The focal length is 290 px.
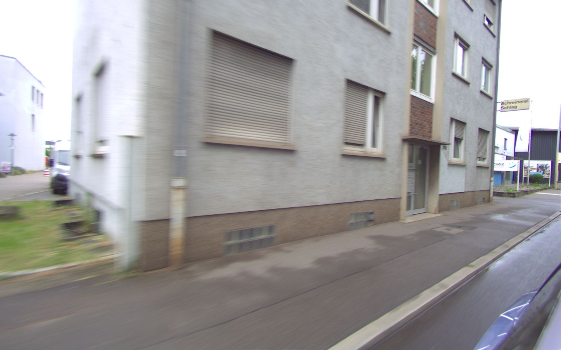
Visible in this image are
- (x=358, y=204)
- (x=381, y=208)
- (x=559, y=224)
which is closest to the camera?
(x=358, y=204)

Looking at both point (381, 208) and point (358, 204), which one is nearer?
point (358, 204)

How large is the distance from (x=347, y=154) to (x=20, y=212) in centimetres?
781

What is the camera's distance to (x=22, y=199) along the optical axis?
10.3 m

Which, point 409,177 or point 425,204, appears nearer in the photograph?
point 409,177

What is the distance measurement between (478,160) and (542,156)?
25.8 meters

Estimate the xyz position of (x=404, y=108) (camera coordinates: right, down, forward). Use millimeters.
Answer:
(3498, -1654, 7942)

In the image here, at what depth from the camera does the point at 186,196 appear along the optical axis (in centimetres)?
405

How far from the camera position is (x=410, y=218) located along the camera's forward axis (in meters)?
8.18

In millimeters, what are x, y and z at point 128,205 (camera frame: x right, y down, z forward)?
(-1849, 411, 3625)

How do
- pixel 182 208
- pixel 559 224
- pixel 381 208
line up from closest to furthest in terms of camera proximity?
1. pixel 182 208
2. pixel 381 208
3. pixel 559 224

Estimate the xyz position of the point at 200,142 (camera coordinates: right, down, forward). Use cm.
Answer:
(-110, -41, 418)

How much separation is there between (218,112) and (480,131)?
12.2 meters

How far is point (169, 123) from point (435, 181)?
29.0 ft

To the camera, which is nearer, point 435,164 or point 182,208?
point 182,208

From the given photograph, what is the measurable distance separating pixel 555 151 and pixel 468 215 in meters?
30.5

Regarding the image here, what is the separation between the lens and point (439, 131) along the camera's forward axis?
9.51 m

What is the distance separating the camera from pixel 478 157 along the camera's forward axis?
12.2 meters

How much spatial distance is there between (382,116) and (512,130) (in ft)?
92.8

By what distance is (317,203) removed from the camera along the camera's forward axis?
583 cm

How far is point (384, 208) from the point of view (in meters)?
7.49

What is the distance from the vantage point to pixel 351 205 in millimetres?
6561

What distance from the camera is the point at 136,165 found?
372 cm
